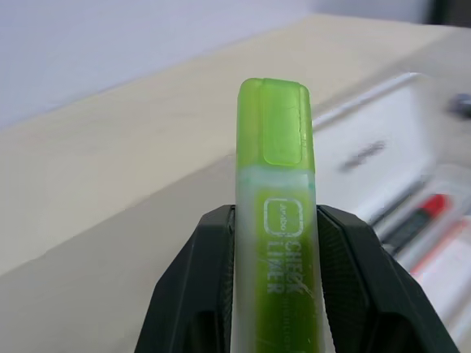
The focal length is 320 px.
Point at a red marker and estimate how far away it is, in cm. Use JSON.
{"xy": [435, 206], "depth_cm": 26.7}
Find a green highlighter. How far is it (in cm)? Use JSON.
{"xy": [280, 344], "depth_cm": 8.2}
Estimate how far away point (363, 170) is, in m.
0.272
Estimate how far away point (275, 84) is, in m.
0.114
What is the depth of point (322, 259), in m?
0.091
